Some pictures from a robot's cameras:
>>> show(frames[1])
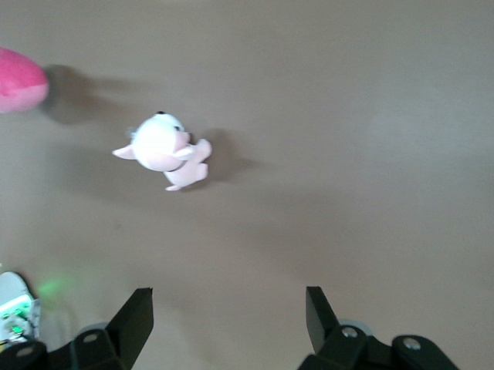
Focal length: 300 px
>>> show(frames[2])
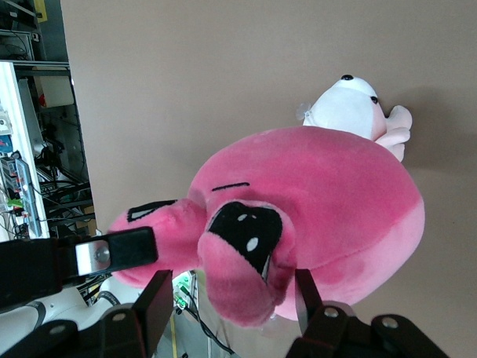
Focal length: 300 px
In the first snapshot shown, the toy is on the left.
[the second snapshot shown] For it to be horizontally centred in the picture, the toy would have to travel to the left.
